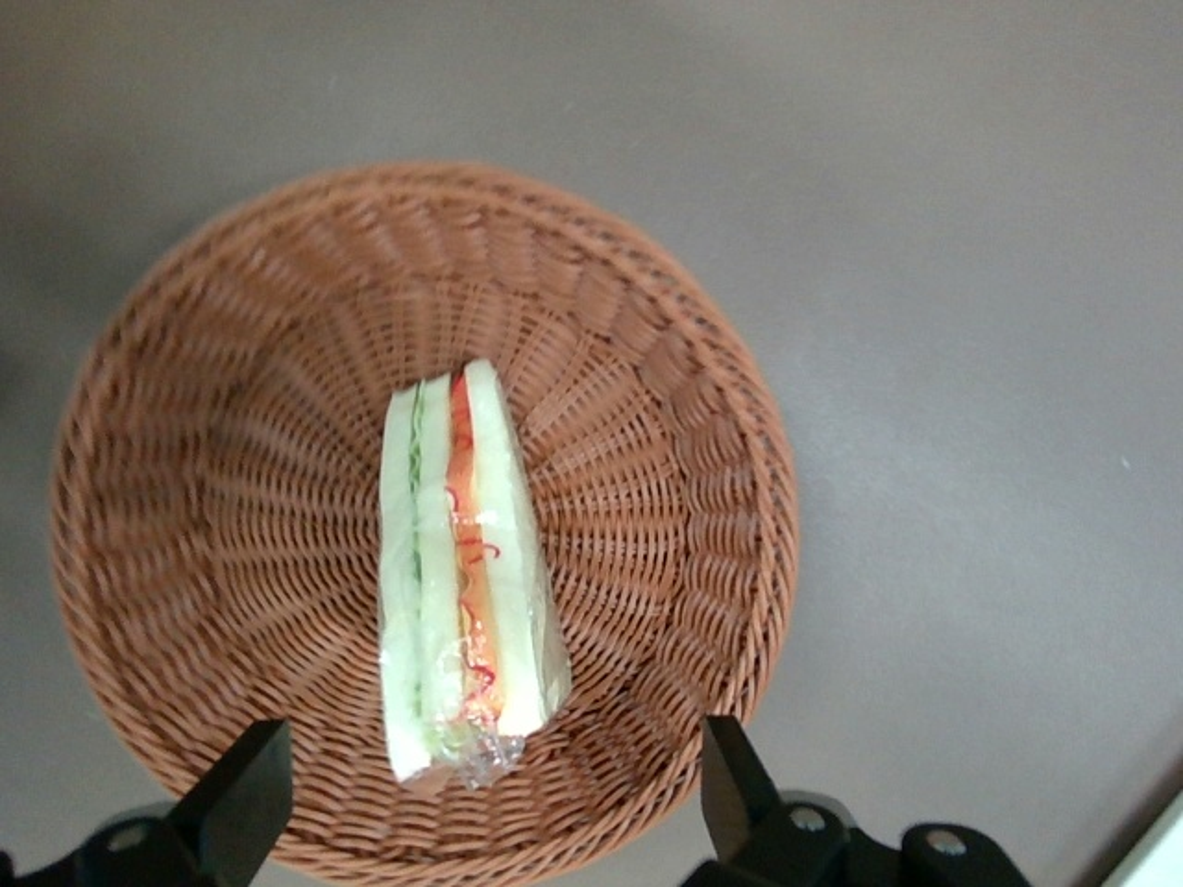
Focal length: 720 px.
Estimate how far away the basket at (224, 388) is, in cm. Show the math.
True span ≈ 29.0 cm
Opposite edges: (52, 525), (795, 525)
Span in pixels = 795 − 52 = 743 px
Depth = focal length × true span / span in pixels = 720 × 29.0 / 743 = 28.1 cm
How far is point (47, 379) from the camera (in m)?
0.325
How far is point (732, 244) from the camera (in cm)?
32.3
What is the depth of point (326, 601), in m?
0.324
